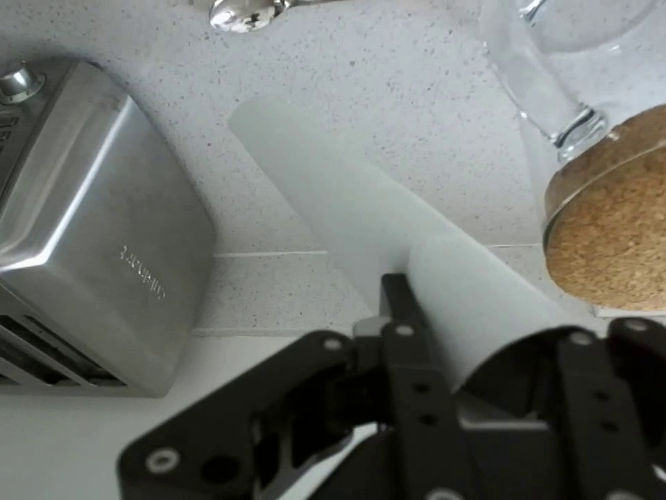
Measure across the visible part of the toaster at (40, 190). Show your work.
Physical span: about 30.1 cm
Endpoints: (40, 62), (40, 393)
Span in pixels = 393 - 62 = 331 px
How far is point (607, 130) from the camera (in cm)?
20.1
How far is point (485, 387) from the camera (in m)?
0.105
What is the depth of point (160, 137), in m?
0.462
